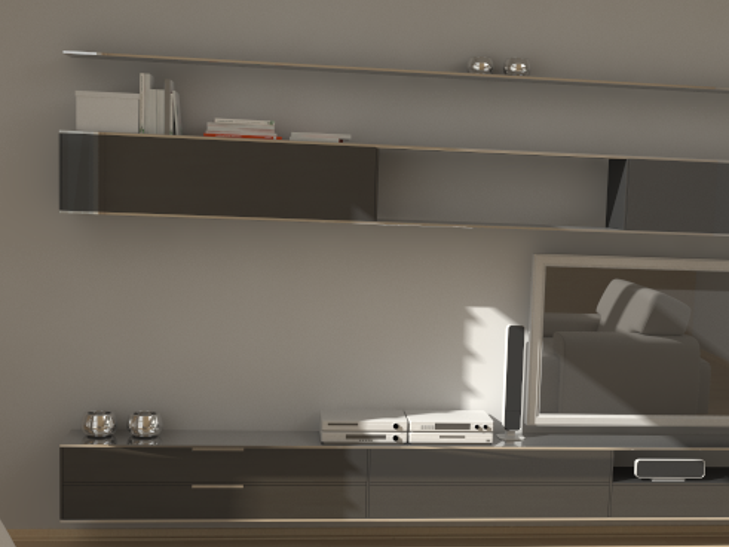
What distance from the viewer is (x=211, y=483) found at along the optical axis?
5272 millimetres

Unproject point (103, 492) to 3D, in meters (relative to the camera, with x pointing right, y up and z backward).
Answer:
(-1.01, -0.86, -5.24)

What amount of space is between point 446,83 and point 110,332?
171 cm

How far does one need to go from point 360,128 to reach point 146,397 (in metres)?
1.41

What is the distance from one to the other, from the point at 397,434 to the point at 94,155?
1.59 metres

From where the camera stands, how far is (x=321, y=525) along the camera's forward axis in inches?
221

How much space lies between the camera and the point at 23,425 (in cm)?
550

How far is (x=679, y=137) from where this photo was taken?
5583 millimetres

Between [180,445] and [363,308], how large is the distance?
940mm

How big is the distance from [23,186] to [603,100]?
7.84 ft

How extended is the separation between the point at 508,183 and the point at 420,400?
0.99m

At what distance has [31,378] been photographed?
5491mm

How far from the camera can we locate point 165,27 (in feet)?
17.8

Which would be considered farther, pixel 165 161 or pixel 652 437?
pixel 652 437

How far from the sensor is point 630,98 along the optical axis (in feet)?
18.2

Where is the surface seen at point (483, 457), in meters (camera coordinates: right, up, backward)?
(0.48, -0.75, -5.33)

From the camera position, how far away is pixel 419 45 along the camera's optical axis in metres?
5.48

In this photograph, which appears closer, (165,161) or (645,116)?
(165,161)

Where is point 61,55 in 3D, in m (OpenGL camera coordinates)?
(-1.18, 0.85, -5.40)

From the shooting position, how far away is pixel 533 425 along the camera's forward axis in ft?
18.5

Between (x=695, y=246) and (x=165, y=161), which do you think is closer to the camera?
(x=165, y=161)
